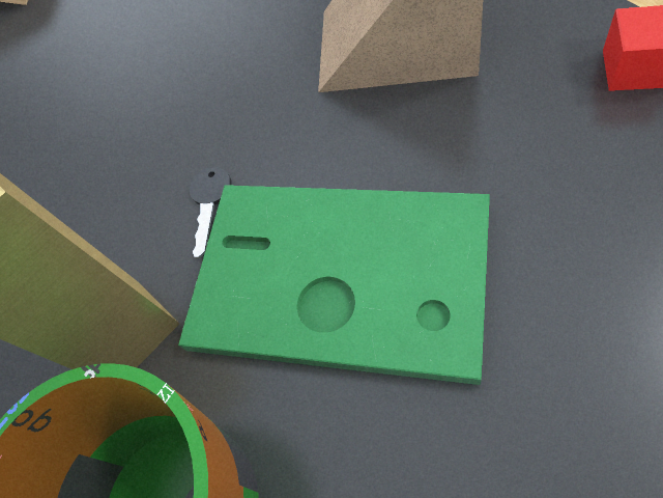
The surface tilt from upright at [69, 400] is 6°.
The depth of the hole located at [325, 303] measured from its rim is 0.5 cm.
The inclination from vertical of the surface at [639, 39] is 90°.
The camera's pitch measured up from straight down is 29°.
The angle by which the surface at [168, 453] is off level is 0°.
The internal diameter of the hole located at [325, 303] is 2.8 cm.
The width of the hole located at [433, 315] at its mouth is 1.5 cm.
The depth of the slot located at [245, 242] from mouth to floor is 0.5 cm.
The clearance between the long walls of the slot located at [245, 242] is 0.7 cm.
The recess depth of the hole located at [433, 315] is 0.4 cm.
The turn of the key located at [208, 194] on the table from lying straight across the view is 84°.
